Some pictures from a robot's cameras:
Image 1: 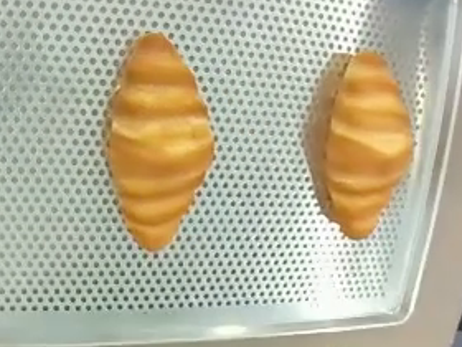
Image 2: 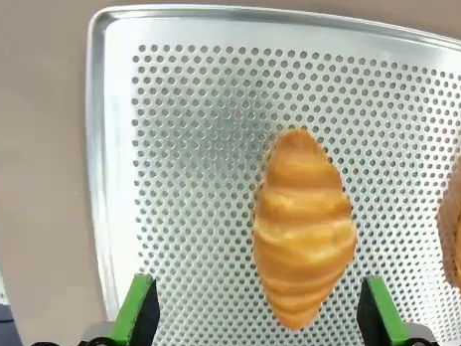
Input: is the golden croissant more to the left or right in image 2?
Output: Right
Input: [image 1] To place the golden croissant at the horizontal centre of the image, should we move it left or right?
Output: Right
